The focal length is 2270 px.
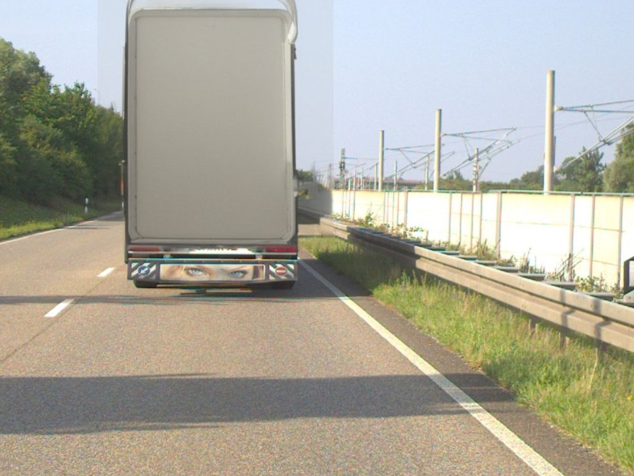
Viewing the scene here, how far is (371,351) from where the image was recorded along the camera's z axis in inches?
845

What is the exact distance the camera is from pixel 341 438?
45.8 ft

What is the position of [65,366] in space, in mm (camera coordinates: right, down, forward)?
(-2116, 1075, 19074)

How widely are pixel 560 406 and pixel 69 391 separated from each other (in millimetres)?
3838

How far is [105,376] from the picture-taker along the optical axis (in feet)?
60.2

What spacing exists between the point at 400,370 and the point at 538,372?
202 centimetres

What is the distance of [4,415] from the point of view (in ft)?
49.3

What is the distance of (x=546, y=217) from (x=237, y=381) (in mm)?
61010

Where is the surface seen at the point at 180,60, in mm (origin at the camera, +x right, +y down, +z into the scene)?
(-1821, -2339, 30164)

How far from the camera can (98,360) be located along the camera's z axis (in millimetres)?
19914

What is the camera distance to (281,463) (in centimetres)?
1271

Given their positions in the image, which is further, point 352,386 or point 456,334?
point 456,334

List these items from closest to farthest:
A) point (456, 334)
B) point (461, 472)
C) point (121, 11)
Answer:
point (461, 472)
point (456, 334)
point (121, 11)

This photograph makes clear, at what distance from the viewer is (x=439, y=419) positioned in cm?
1511

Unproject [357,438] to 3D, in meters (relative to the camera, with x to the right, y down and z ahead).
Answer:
(0.25, 1.22, 14.01)

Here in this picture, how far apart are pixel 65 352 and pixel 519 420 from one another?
6860mm

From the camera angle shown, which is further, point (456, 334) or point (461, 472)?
point (456, 334)

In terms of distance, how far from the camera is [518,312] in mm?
24531

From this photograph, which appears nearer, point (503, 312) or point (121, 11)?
point (503, 312)

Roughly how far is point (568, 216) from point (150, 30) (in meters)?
48.2

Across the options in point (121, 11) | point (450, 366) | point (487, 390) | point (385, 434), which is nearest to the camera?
point (385, 434)

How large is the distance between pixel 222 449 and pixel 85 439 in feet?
3.09

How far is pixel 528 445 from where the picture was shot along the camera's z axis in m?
13.6
